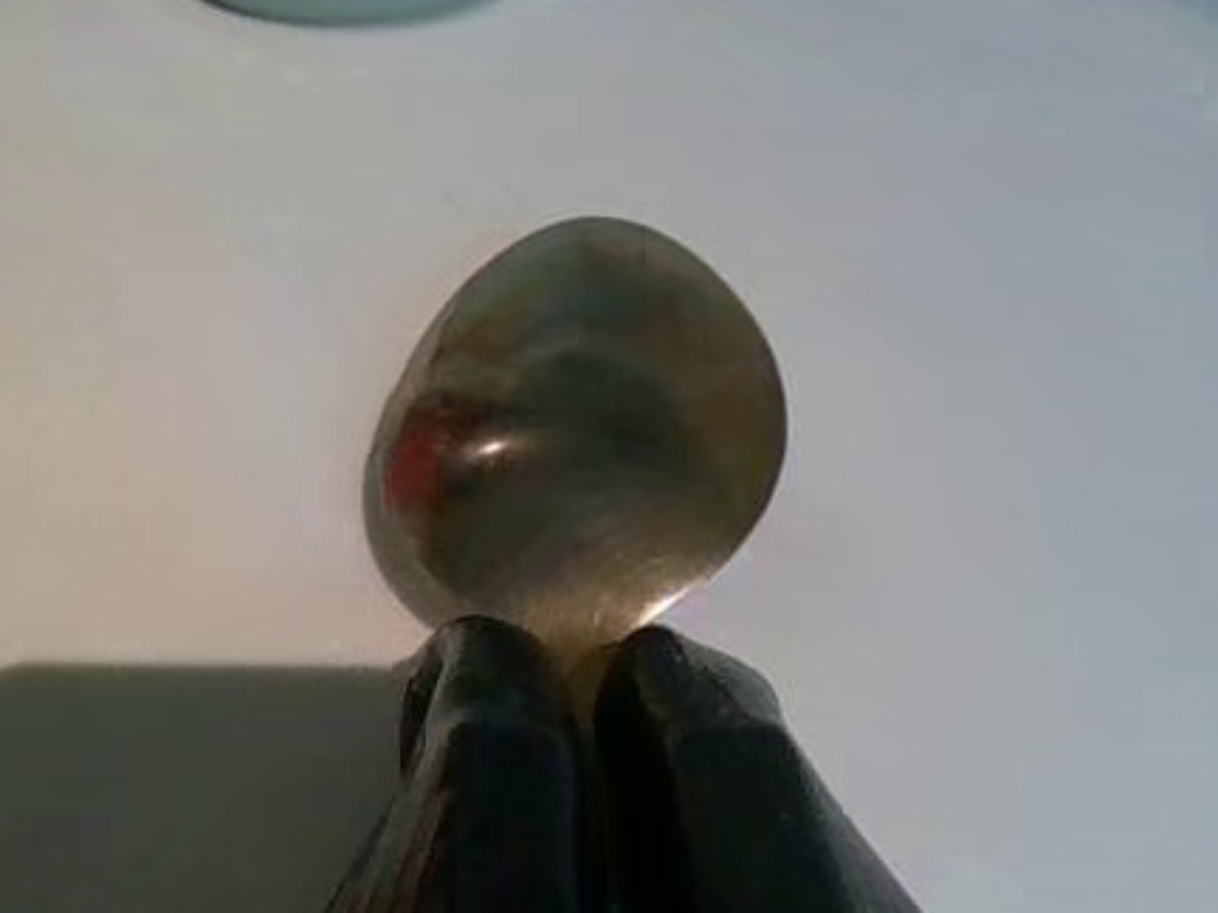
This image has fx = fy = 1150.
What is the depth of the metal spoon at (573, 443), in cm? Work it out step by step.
Physical size ≈ 5.2 cm
Opposite edges: (410, 607), (729, 288)
Size in the image = √((729 - 410)² + (607 - 288)²) = 451 px
Distance from the camera = focal length · physical size / size in the image = 1150 · 5.2 / 451 = 13.3 cm
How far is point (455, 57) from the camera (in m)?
0.220
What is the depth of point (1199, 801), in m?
0.122
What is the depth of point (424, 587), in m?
0.129
